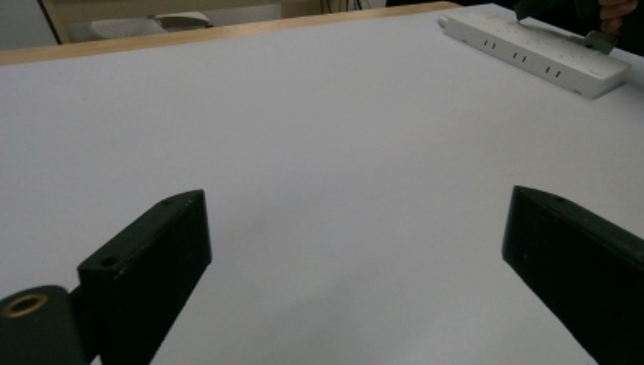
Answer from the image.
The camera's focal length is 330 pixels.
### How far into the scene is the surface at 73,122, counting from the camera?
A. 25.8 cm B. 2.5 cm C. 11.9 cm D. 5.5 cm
A. 25.8 cm

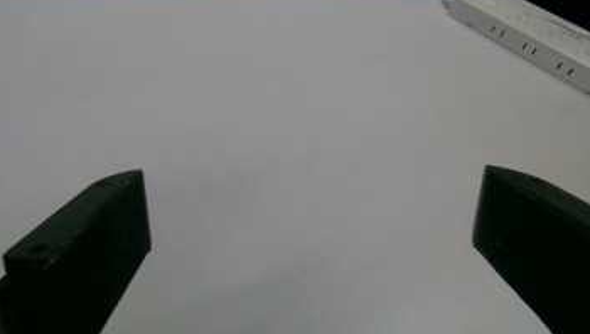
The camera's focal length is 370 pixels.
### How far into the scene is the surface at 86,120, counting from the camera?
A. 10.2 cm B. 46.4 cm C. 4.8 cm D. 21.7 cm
D. 21.7 cm

